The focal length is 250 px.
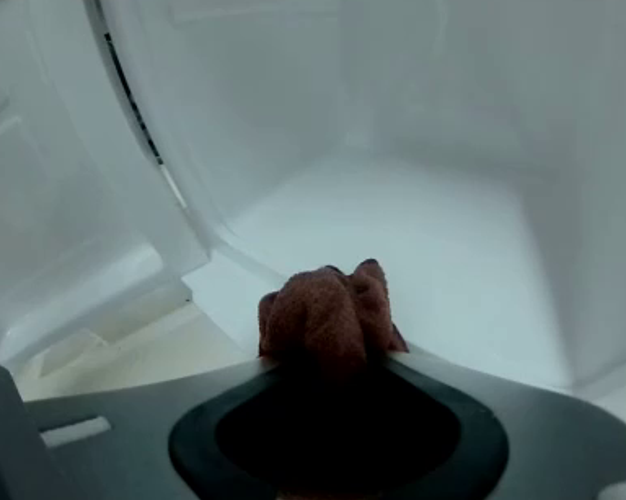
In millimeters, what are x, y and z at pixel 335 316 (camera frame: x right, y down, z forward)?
(8, 27, 96)

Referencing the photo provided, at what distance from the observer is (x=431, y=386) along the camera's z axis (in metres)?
0.070

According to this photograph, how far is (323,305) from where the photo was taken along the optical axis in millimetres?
99

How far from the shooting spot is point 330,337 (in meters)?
0.092

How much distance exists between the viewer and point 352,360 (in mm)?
90

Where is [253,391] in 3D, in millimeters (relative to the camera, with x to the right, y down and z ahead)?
(-20, 47, 75)

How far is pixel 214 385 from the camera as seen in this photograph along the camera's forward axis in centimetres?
7.7

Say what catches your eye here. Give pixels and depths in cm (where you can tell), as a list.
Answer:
- cloth (330,316): 9.6 cm
- cabinet (468,228)

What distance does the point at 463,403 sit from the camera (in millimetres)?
59

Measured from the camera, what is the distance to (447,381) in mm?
71

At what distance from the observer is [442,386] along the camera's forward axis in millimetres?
69
